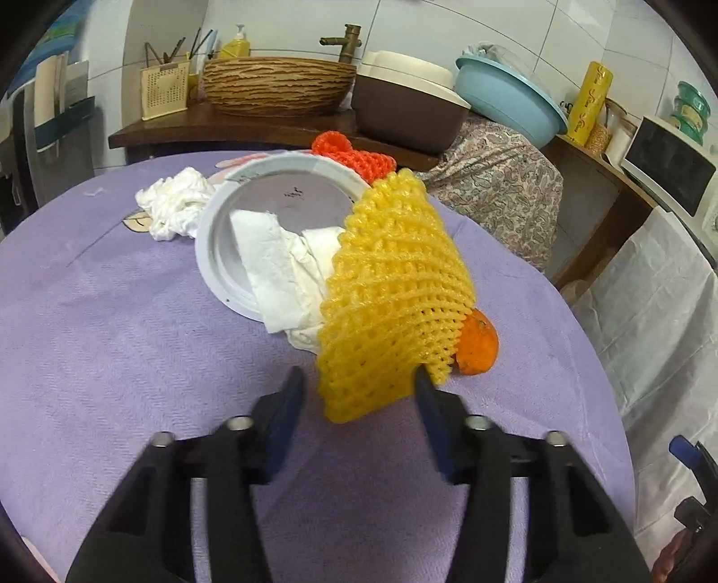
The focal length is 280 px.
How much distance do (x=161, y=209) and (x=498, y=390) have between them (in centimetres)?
25.4

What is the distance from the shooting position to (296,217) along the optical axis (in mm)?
119

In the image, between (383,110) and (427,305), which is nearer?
(427,305)

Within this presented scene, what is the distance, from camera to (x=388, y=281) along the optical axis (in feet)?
0.329

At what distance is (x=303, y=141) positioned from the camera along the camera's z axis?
0.451m

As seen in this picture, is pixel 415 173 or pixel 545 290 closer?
pixel 545 290

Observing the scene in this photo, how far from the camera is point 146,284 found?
0.434 ft

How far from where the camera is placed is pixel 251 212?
111mm

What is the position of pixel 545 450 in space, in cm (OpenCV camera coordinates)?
(5.6, 4.5, 5.9)

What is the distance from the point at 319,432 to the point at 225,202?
11.0 cm

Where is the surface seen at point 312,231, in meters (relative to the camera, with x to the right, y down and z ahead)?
(-0.022, -0.032, 0.123)

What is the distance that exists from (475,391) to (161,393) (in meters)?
0.170

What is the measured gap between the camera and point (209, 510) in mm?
41

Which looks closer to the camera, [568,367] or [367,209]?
[367,209]

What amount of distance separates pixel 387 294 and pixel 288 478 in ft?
0.292

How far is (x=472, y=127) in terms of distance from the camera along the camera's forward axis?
508 millimetres

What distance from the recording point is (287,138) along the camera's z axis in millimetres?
445
